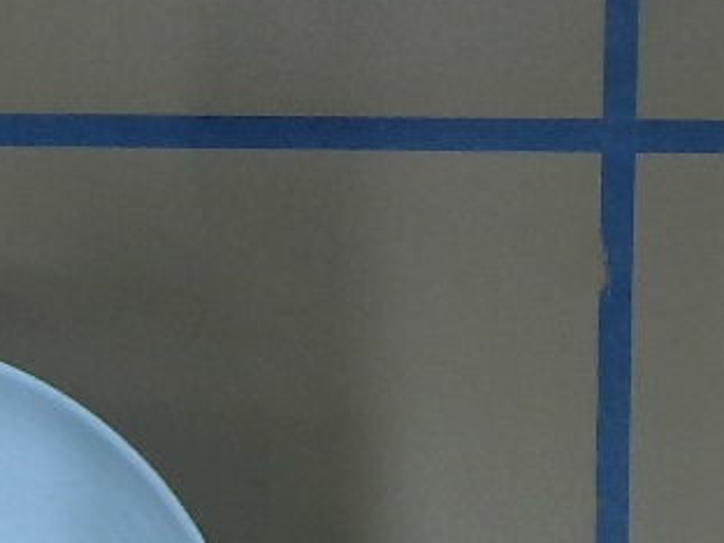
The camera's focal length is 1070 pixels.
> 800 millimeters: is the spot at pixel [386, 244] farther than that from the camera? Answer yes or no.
no
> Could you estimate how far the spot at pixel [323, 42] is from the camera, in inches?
12.6 inches
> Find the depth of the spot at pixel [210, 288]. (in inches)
12.9 inches
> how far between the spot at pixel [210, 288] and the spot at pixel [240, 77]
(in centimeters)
6.4 centimeters
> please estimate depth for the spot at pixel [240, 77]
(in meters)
0.322 meters
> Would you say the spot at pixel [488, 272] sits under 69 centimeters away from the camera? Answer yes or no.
yes
